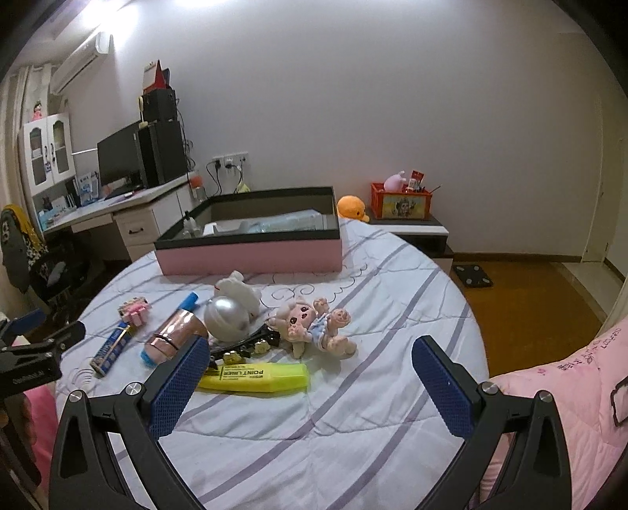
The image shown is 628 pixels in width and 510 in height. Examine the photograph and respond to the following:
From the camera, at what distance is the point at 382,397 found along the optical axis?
0.520 feet

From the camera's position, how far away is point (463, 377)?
0.226 feet

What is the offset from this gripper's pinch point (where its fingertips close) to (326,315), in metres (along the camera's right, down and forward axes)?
(0.014, 0.002, 0.070)

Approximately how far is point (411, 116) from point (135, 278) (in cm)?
147.6

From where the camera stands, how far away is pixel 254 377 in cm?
17.3

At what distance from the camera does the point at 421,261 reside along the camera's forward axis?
0.32 metres

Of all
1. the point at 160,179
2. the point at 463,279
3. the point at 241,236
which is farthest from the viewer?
the point at 463,279

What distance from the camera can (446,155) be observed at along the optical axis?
3.939ft

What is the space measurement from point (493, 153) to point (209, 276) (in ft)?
5.83

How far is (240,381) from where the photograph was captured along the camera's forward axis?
170 mm

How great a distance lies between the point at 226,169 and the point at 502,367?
185.2cm

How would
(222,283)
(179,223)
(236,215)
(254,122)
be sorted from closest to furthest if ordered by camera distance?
(222,283) < (179,223) < (236,215) < (254,122)

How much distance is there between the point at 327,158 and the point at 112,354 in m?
1.36

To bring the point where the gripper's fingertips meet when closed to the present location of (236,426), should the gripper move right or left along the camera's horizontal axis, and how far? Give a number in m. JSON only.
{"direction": "left", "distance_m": 0.054}

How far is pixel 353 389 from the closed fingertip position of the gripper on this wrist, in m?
0.08

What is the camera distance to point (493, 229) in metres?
1.42

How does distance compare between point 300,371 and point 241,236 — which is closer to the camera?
point 300,371

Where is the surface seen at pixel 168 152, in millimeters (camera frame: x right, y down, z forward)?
(-790, -655, 1082)

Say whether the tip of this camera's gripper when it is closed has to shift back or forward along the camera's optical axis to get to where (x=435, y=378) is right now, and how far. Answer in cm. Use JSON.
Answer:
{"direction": "back", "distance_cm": 4.8}

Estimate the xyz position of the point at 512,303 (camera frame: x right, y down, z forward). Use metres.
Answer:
(1.288, 0.220, 1.120)

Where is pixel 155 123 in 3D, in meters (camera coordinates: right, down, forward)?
(-0.817, -0.775, 0.919)

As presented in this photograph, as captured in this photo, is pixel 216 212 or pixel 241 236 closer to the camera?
pixel 241 236

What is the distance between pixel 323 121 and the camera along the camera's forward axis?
117.3cm

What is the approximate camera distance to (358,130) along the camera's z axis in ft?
3.90

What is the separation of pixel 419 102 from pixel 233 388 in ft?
5.07

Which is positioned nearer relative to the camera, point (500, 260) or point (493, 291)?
point (493, 291)

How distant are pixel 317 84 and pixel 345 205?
727 millimetres
